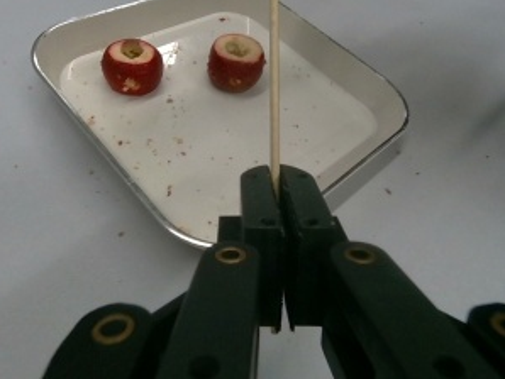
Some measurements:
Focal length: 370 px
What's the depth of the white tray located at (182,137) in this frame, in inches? 6.9 in
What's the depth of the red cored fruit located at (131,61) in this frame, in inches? 6.8 in
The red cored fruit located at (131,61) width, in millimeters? 28 mm
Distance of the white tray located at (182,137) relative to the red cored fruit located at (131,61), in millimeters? 43 mm
